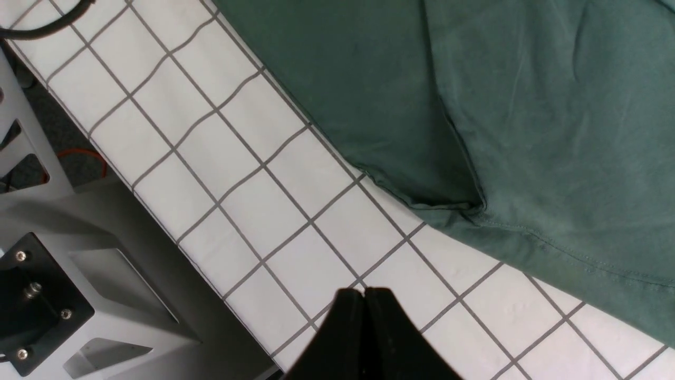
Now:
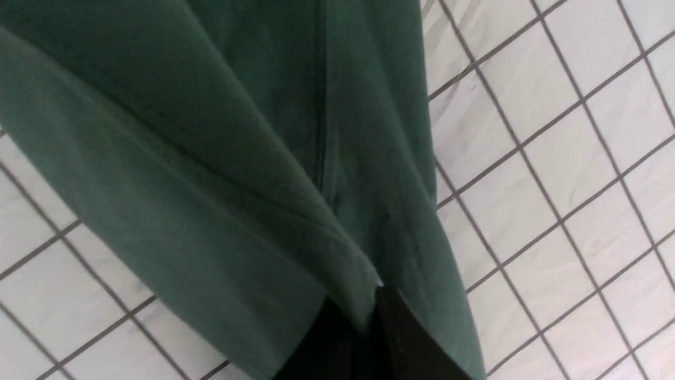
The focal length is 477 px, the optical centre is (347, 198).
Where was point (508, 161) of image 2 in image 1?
out of view
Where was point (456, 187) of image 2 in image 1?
out of view
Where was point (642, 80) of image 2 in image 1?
out of view
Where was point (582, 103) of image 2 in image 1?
out of view
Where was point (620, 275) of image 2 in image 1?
out of view
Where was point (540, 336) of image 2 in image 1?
out of view
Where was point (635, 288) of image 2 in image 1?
out of view
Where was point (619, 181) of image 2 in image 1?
out of view
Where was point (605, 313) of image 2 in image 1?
out of view
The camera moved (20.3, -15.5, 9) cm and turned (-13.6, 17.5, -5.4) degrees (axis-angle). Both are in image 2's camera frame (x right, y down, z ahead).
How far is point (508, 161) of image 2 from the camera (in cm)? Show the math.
Match in image 1: out of view, so can't triangulate
Estimated depth ≈ 24.3 cm
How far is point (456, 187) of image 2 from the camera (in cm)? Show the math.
Match in image 1: out of view, so can't triangulate
Estimated depth ≈ 24.0 cm
